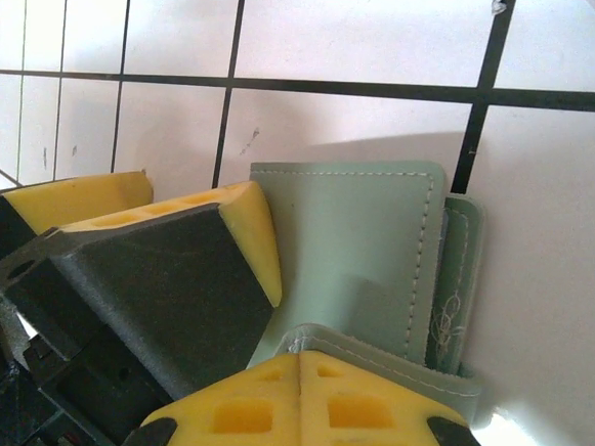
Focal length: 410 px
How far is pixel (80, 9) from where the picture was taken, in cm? 26.3 centimeters, roughly.
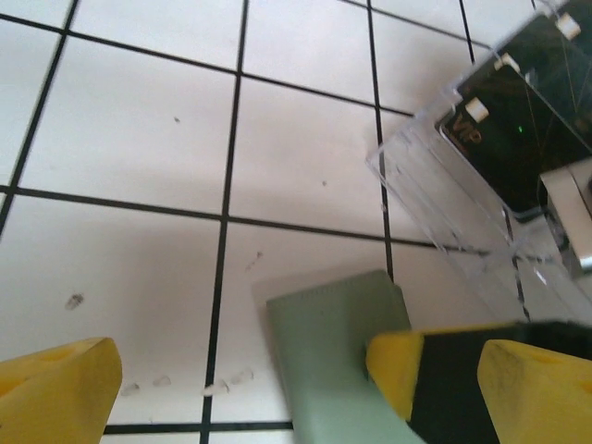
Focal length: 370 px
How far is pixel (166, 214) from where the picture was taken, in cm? 18.8 centimeters, roughly.
